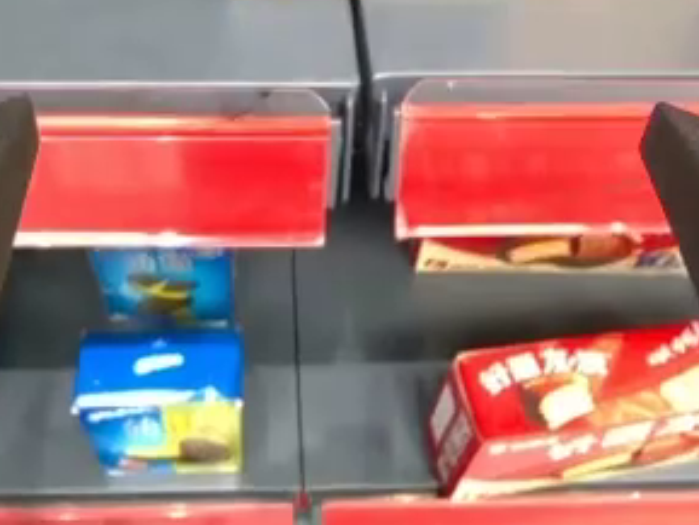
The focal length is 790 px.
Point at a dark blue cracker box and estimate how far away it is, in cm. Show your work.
Location: (160, 378)
Edges: (73, 401), (240, 401)
Span in pixels = 240 − 73 = 167 px
Physical span ≈ 9.4 cm
Depth = focal length × physical span / span in pixels = 790 × 9.4 / 167 = 44.5 cm
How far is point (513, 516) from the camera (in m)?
0.527
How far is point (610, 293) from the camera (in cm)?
60.8
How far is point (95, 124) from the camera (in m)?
0.210
